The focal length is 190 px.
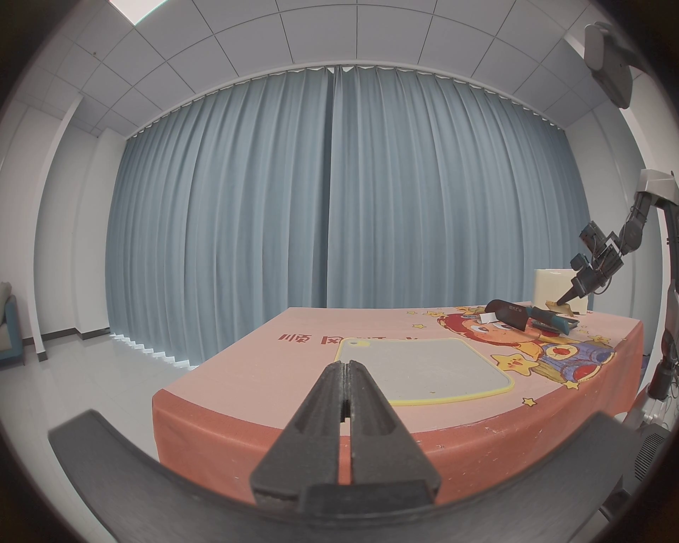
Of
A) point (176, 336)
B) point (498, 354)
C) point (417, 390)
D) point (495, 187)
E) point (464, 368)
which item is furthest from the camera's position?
point (176, 336)

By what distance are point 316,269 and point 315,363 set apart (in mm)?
931

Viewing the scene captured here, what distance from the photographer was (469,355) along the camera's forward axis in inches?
10.56

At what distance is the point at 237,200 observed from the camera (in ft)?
4.094

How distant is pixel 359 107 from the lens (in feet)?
3.842

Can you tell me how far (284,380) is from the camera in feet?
0.743

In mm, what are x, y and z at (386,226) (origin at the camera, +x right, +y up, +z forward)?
(316, 298, 1203)

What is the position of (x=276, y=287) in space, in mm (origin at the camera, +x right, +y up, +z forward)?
(-432, -122, 1239)

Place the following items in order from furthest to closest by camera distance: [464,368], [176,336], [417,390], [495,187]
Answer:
[176,336] > [495,187] > [464,368] > [417,390]

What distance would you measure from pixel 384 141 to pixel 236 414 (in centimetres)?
158.9

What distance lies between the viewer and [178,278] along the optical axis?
4.186 feet

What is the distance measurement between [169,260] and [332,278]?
1.470 metres

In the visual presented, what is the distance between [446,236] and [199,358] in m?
2.189

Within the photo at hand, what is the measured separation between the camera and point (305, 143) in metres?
1.212

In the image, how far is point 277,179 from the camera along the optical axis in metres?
1.230

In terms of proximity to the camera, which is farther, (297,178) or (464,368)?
(297,178)

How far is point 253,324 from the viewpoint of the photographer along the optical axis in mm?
1271

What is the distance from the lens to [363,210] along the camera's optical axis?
1.184 m

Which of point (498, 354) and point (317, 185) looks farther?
point (317, 185)

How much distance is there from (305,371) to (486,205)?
5.377 feet

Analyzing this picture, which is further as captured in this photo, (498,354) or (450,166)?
(450,166)

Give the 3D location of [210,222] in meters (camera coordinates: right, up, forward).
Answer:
(-1.021, 0.377, 1.263)

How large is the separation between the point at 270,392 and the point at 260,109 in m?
1.979
